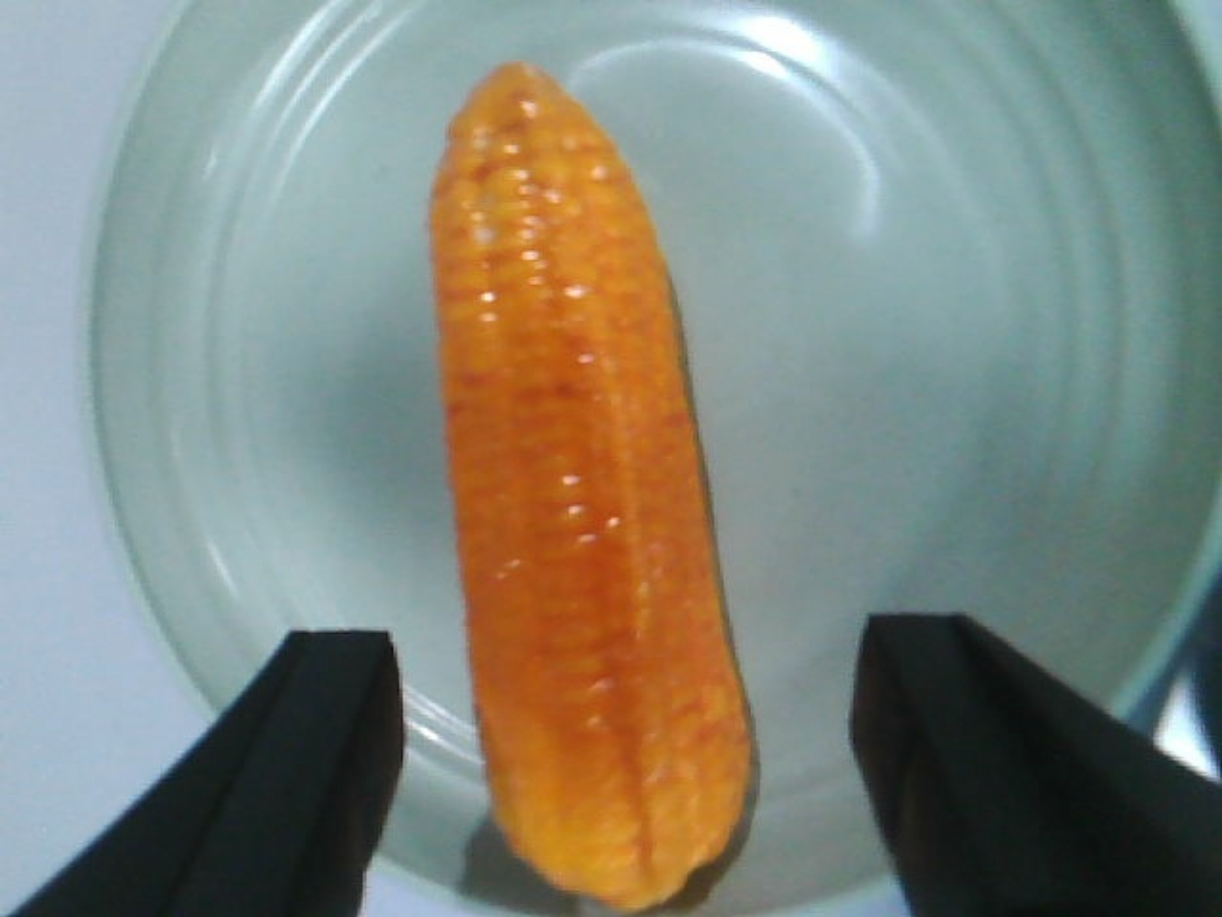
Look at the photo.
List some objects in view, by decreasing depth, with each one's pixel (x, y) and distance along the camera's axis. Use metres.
1. pale green plate: [948, 274], 0.157 m
2. orange corn cob: [610, 703], 0.134 m

